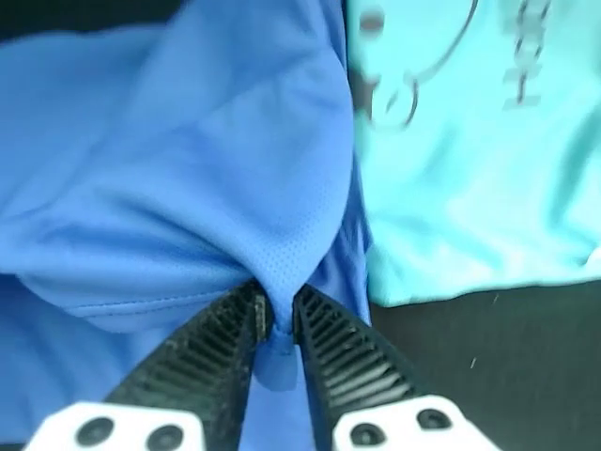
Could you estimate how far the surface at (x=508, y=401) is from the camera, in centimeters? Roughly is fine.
26 centimeters
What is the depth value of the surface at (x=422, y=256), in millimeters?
201 millimeters
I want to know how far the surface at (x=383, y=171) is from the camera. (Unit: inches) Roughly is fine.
8 inches
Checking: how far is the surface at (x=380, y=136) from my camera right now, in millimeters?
200 millimeters
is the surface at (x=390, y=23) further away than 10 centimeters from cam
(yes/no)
yes
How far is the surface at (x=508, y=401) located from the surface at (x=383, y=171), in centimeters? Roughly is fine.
17 centimeters
